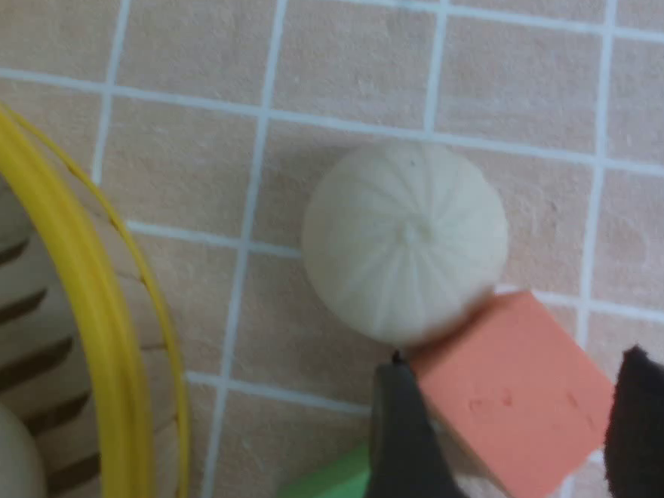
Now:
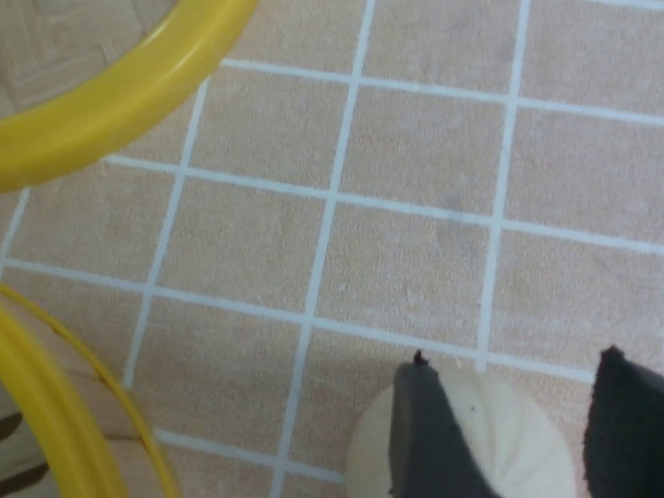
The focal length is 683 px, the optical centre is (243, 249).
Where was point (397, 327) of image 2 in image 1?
[349, 114]
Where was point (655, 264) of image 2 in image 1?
[590, 43]
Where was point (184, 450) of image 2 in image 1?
[153, 237]
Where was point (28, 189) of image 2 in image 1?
out of view
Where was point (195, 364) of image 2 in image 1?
[159, 159]
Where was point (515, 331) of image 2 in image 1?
[458, 112]
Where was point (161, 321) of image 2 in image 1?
[123, 120]
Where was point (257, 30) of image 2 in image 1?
out of view
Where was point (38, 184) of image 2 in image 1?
out of view
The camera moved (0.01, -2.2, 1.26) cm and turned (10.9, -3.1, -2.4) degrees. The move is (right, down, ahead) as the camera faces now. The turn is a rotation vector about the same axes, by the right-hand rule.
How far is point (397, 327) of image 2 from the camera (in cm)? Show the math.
Match in image 1: (349, 114)
Lens distortion: small
With the camera's turn undone = (349, 114) rotated by (-10.9, 3.1, 2.4) degrees = (388, 250)
Disparity in y = 250 − 327 = -77 px
Pixels from centre = 250 − 249 = 1 px
Depth = (focal length × move down − pixels from centre × move ahead) ÷ disparity = (683 × (-2.2) − 1 × 1.26) ÷ (-77) = (-1502.6 − 1.26) ÷ (-77) = -1503.86 ÷ (-77) = 19.5 cm
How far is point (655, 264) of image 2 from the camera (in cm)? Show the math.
Match in image 1: (590, 43)
Lens distortion: small
With the camera's turn undone = (590, 43) rotated by (-10.9, 3.1, 2.4) degrees = (630, 190)
Disparity in y = 190 − 264 = -74 px
Pixels from centre = 190 − 249 = -59 px
Depth = (focal length × move down − pixels from centre × move ahead) ÷ disparity = (683 × (-2.2) − (-59) × 1.26) ÷ (-74) = (-1502.6 − (-74.34)) ÷ (-74) = -1428.26 ÷ (-74) = 19.3 cm
